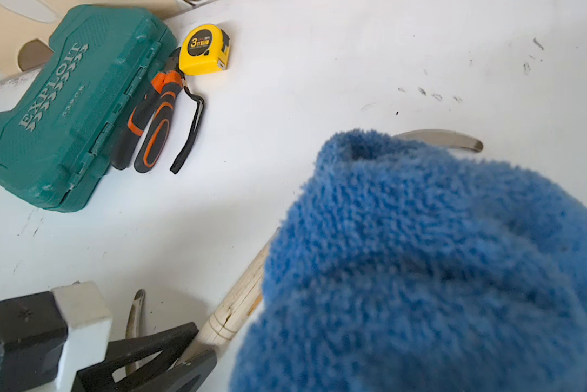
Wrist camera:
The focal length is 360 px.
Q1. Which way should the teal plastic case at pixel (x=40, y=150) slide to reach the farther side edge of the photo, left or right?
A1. Right

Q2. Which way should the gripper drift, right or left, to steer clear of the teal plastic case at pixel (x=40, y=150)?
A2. Right

